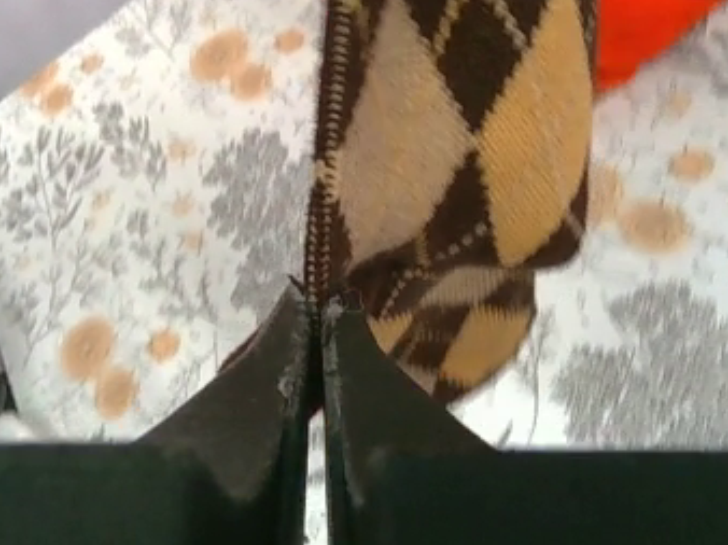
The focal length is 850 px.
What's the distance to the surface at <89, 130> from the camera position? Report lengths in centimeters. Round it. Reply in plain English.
Its depth is about 60 cm.
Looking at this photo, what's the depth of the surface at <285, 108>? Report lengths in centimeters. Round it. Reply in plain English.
It's about 54 cm away.
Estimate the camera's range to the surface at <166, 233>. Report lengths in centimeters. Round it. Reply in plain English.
Looks like 53 cm.
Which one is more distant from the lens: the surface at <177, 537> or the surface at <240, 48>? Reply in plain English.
The surface at <240, 48> is the farther one.
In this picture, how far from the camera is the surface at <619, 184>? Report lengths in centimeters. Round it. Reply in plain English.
44 cm from the camera.
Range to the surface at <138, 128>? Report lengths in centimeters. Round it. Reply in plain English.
58 cm, roughly.
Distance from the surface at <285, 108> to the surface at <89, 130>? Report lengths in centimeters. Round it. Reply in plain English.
Looks like 16 cm.
